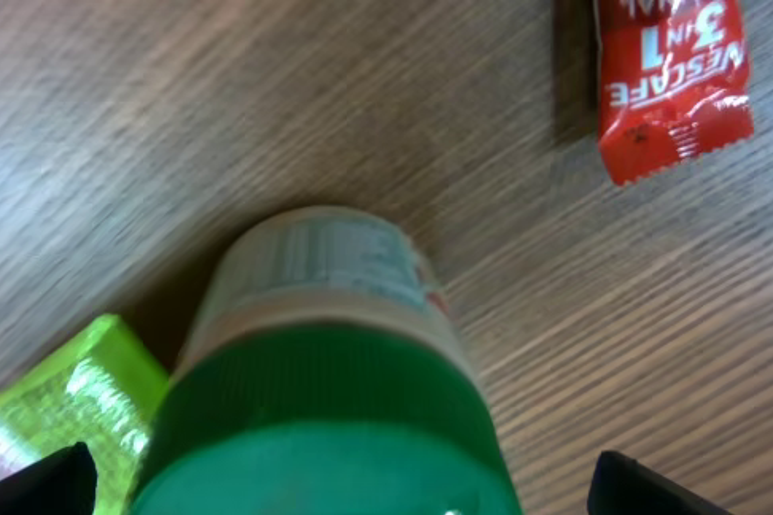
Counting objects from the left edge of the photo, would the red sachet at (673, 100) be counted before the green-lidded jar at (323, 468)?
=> No
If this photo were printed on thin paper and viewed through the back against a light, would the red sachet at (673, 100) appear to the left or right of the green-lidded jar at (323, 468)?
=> Left
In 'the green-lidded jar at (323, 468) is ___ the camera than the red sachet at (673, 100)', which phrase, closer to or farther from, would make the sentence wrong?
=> Farther from
